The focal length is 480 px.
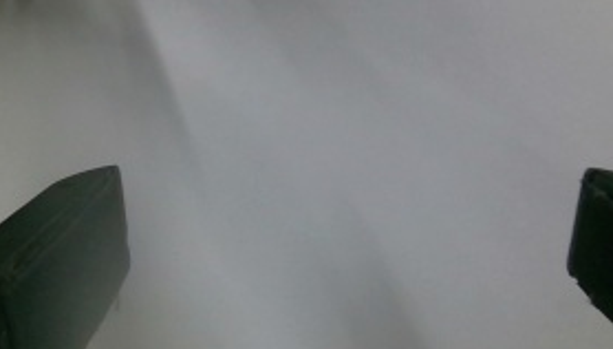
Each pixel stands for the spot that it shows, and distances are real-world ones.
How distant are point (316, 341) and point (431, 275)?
0.049 metres

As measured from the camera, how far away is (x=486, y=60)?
0.248 meters

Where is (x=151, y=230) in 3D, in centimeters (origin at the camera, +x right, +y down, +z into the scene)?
(-6.5, 2.3, 20.1)

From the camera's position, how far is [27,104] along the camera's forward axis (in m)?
0.253

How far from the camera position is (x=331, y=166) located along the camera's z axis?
0.214 m

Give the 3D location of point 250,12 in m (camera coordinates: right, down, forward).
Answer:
(-0.034, -0.099, 0.289)

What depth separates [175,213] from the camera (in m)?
0.206

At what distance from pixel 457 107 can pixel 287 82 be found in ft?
0.282

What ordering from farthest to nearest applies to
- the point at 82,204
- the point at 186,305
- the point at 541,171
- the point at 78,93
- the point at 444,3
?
the point at 444,3 → the point at 78,93 → the point at 541,171 → the point at 186,305 → the point at 82,204

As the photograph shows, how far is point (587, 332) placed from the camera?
165 millimetres

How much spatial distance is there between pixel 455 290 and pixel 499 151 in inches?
2.79

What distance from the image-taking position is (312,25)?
27.6 cm

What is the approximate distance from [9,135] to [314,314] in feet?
0.594

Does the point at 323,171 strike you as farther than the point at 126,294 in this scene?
Yes

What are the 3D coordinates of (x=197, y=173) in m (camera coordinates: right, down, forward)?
(-0.050, -0.001, 0.218)

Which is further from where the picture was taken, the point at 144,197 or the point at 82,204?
the point at 144,197

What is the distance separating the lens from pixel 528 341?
0.164m

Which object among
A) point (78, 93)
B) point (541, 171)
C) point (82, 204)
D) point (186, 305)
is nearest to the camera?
point (82, 204)

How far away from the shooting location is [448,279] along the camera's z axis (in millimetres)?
179

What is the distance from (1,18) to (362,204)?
270 mm

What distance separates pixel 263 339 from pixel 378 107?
12.1cm

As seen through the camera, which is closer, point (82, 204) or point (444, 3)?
point (82, 204)

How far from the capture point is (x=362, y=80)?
0.806 feet
